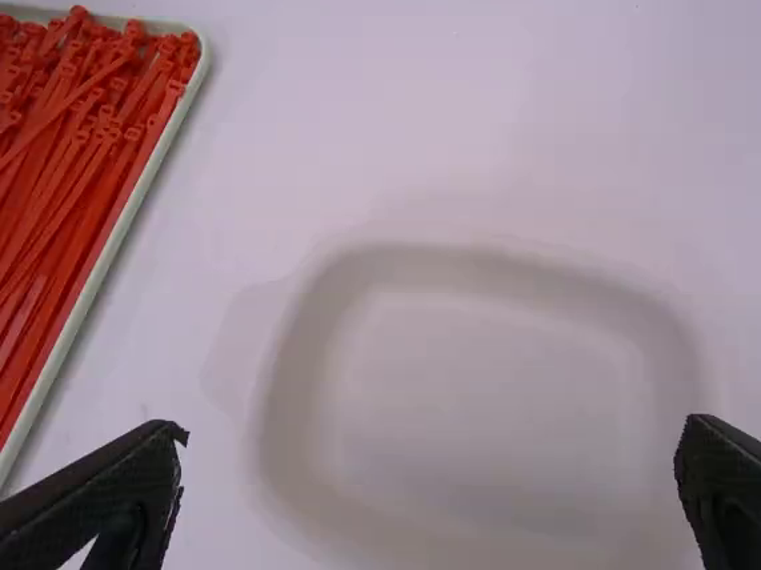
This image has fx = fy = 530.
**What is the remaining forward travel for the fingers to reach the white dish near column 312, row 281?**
0.151 meters

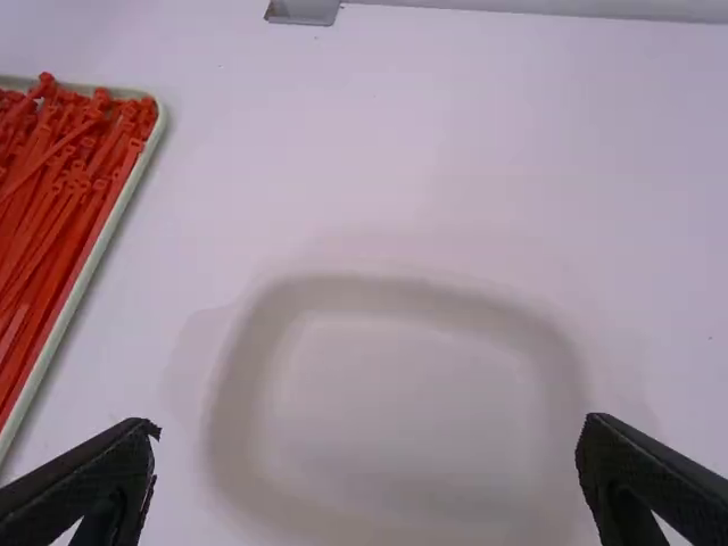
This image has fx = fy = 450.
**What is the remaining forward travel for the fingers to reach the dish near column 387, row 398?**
0.128 meters

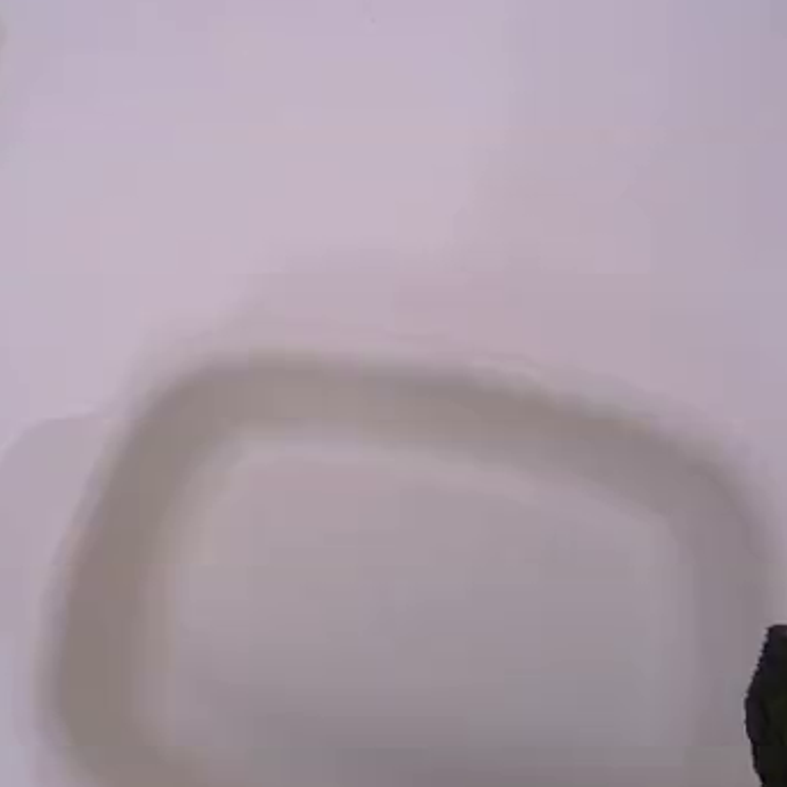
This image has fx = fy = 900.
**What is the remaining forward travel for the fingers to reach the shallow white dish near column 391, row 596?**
0.137 meters

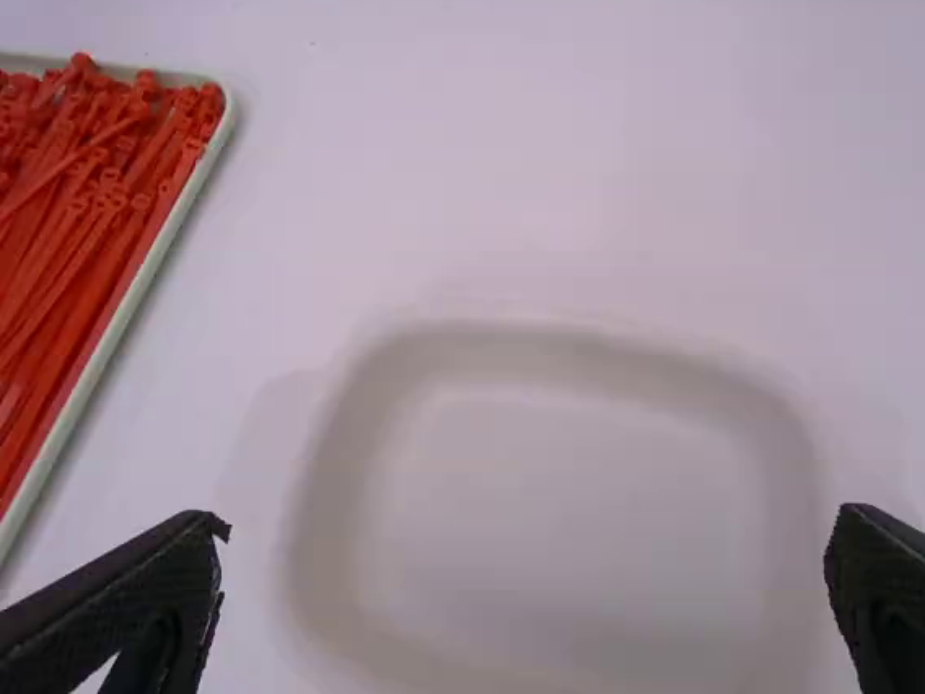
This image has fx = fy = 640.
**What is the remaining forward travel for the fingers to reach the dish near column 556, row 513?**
0.122 meters

